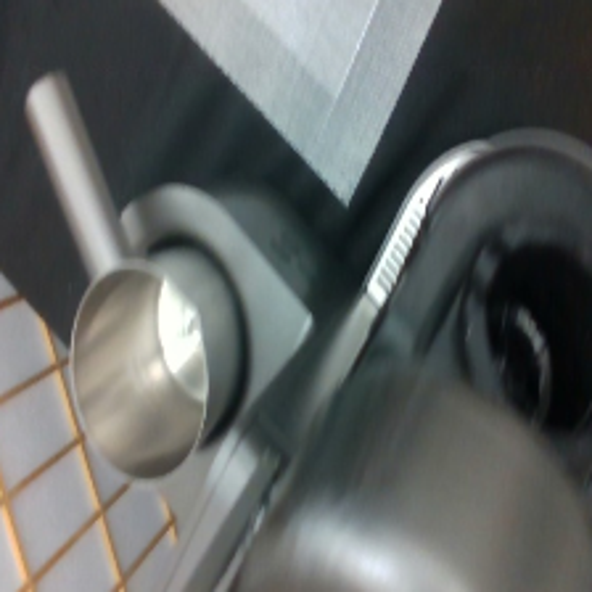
Compute the depth of the surface at [101, 453] in camera coordinates. Answer in cm. Answer in a sentence.
=> The surface at [101, 453] sits 40.9 cm from the camera.
in the picture how much farther away the surface at [191, 178] is than the surface at [262, 424]
Answer in cm. Answer in a sentence.
=> The extra depth of the surface at [191, 178] over the surface at [262, 424] is 27.2 cm.
How far is the surface at [262, 424] located from the surface at [191, 178] (cm)? Answer in a sentence.
=> Taking depth into account, the surface at [262, 424] and the surface at [191, 178] are 30.4 cm apart.
Q: distance between the surface at [181, 487] and the surface at [479, 347] (cm)? Answer in a sentence.
=> Measured in 3D, the distance from the surface at [181, 487] to the surface at [479, 347] is 27.4 cm.
What's the camera's distance to the surface at [188, 508] (cm)? Answer in a sentence.
=> Measured from the camera, the surface at [188, 508] is 45.6 cm away.
How far from the camera would you say the surface at [181, 458] is (cm)? Answer in a sentence.
=> In this image, the depth of the surface at [181, 458] is roughly 41.4 cm.
How far away from the viewer does the surface at [181, 487] sit (cm)? Answer in a sentence.
=> The distance from the camera to the surface at [181, 487] is 45.4 cm.
What distance is there between the surface at [101, 453] and the surface at [181, 458] (cm)? Answer in a sentence.
=> The distance separating the surface at [101, 453] and the surface at [181, 458] is roughly 4.9 cm.
